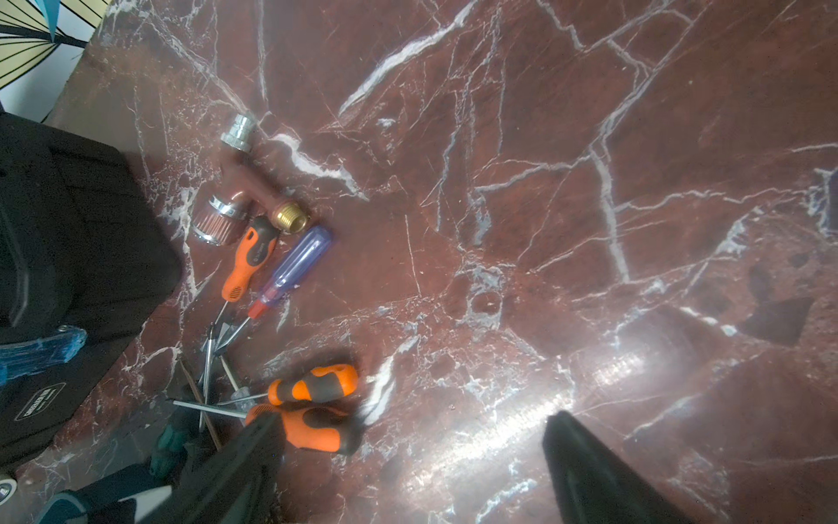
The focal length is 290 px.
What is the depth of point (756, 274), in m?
0.164
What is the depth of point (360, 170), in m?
0.244
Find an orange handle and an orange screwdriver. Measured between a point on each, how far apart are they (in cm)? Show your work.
Orange handle: pixel (257, 244), depth ≈ 25.1 cm
Orange screwdriver: pixel (330, 383), depth ≈ 23.0 cm
Difference in the image plane ≈ 12.2 cm
Depth difference = 25.1 - 23.0 = 2.1 cm
Straight-line distance = sqrt(difference in the image plane^2 + depth difference^2) = sqrt(12.2^2 + 2.1^2) = 12.4 cm
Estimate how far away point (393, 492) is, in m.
0.238
